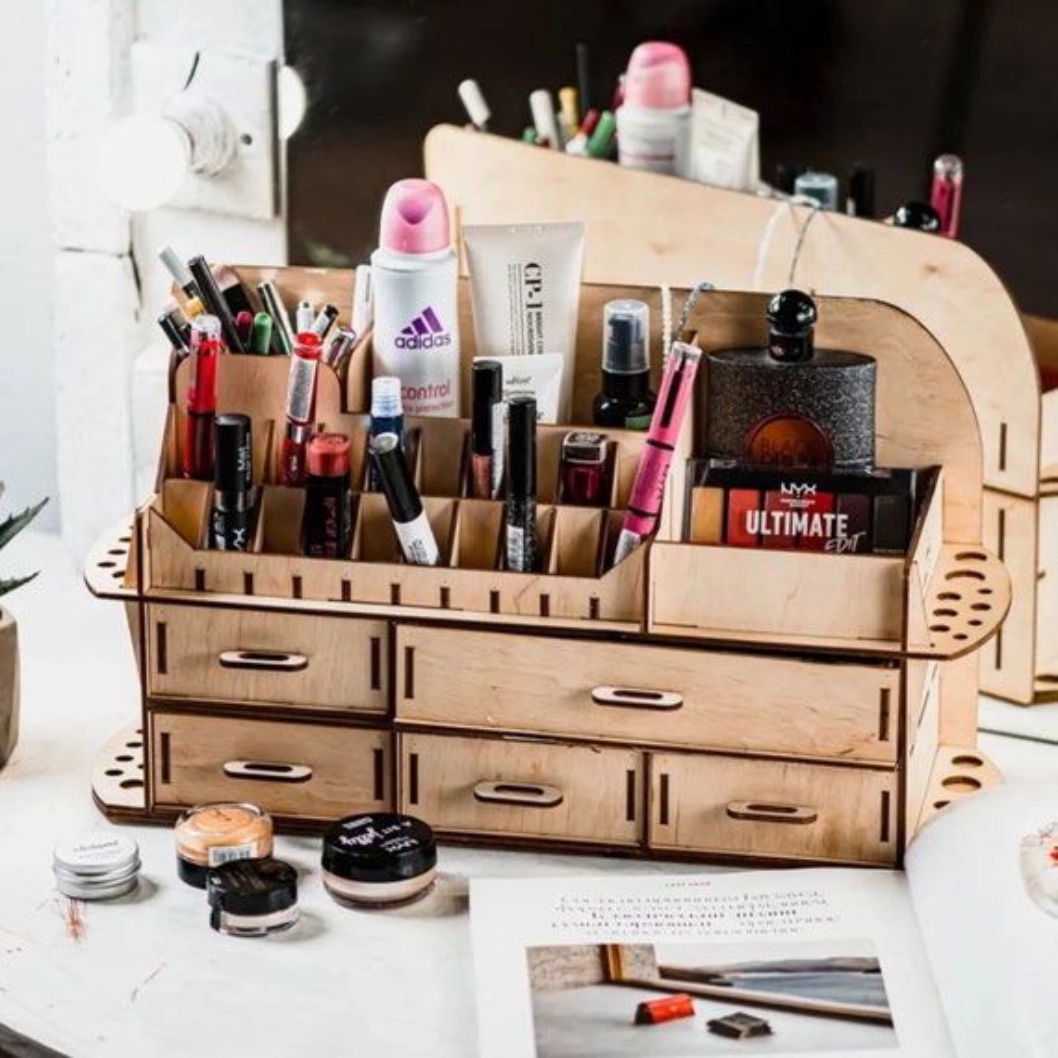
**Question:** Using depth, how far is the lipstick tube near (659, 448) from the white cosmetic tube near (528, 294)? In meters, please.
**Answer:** My estimate is 0.140 meters.

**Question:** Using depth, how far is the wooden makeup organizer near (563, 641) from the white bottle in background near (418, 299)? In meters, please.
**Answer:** My estimate is 0.198 meters.

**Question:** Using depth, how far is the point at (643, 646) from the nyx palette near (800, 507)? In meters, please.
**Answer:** My estimate is 0.111 meters.

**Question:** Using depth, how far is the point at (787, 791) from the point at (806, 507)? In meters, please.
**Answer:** My estimate is 0.146 meters.

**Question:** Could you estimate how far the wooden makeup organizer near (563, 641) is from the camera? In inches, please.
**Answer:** About 59.6 inches from the camera.

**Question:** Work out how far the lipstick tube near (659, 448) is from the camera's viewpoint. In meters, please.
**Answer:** Somewhere near 1.503 meters.

